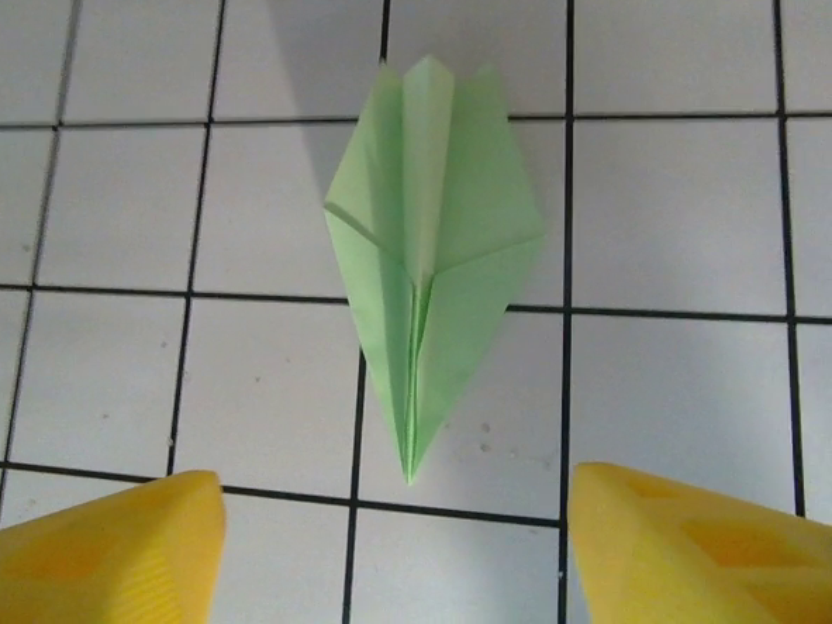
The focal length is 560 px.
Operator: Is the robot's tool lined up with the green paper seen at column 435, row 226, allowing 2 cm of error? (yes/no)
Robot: no
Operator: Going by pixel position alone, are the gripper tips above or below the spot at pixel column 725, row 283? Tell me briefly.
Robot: The gripper tips appear below the spot at pixel column 725, row 283 in the image.
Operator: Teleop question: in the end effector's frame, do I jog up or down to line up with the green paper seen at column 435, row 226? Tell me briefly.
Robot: Shift down.
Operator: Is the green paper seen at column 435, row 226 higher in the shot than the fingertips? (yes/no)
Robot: Yes.
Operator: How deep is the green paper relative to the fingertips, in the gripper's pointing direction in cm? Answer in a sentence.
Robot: The along-axis distance from the fingertips to the green paper works out to 20.2 cm.
